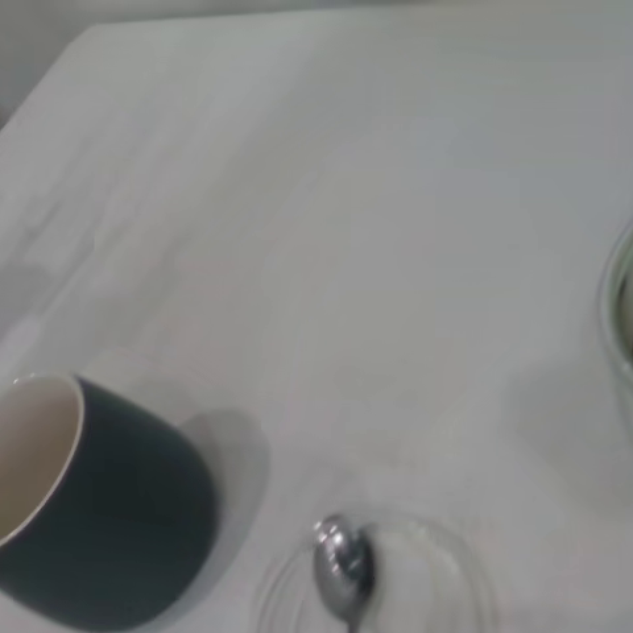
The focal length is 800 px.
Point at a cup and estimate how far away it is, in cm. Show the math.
Location: (77, 501)
Edge pixels: (24, 602), (137, 406)
Apparent size = sqrt((137 - 24)^2 + (602 - 406)^2) = 226 px
True size ≈ 8.5 cm
Depth = focal length * true size / apparent size = 800 * 8.5 / 226 = 30.1 cm
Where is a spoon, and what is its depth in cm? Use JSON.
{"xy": [343, 557], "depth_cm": 29.2}
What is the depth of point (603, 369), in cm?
27.7
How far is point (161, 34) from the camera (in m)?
0.637
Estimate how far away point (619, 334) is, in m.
0.216
